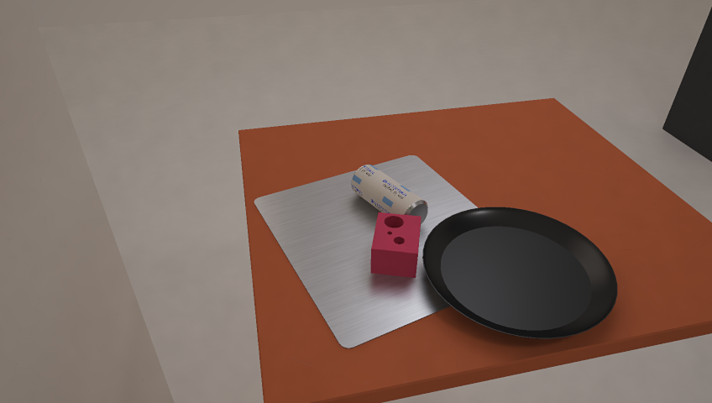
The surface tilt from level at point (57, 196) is 90 degrees.
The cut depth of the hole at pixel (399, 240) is 1 centimeter.
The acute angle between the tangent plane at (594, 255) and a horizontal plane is 36 degrees.
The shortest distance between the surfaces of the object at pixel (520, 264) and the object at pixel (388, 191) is 3 centimeters.
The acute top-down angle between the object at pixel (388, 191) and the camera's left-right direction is 52 degrees.
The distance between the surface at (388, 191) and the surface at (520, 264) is 22 centimeters.
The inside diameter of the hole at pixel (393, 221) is 3 centimeters.
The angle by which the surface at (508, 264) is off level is 0 degrees.
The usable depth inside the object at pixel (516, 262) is 2 centimeters.
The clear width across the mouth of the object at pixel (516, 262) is 25 centimeters.
